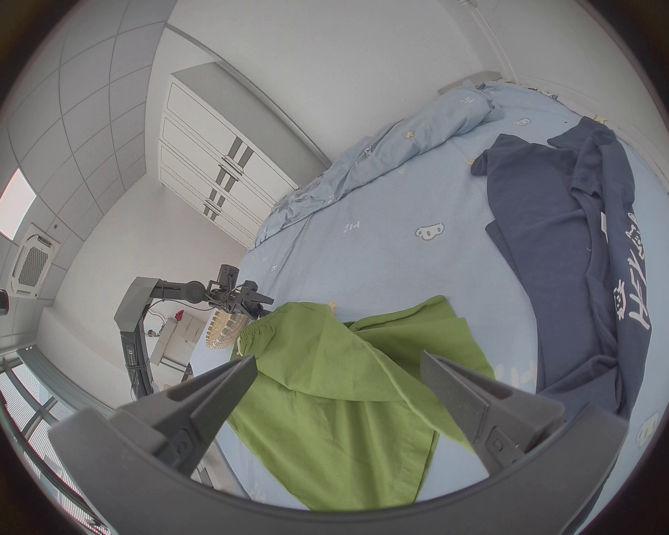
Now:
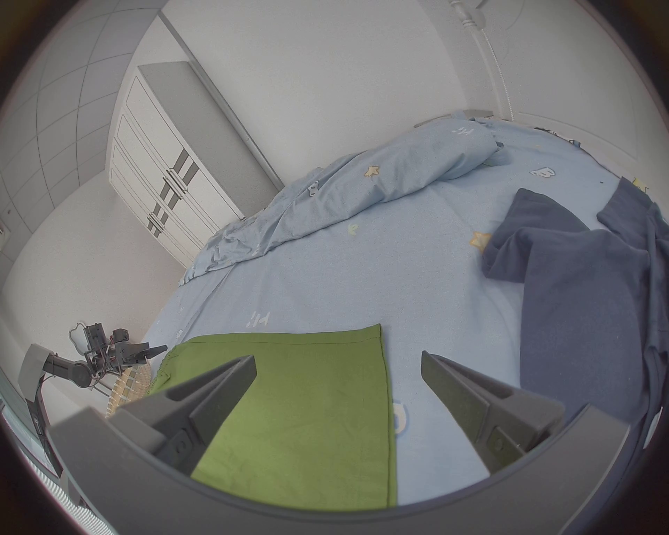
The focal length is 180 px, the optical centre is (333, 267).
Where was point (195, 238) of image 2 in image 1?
[253, 215]
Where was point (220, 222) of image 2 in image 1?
[276, 197]
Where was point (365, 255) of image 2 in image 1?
[413, 181]
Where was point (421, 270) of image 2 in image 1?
[443, 179]
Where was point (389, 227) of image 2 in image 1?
[425, 166]
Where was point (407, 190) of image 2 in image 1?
[434, 144]
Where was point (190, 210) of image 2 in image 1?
[247, 189]
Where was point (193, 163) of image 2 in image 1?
[248, 147]
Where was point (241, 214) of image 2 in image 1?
[296, 186]
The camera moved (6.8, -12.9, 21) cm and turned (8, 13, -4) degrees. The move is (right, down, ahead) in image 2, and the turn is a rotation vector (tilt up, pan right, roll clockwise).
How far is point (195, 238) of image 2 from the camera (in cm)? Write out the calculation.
Match in image 1: (253, 215)
Lens distortion: too large to triangulate
Estimated depth ≈ 145.9 cm
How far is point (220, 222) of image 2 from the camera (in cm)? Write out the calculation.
Match in image 1: (276, 197)
Lens distortion: too large to triangulate
Estimated depth ≈ 124.8 cm
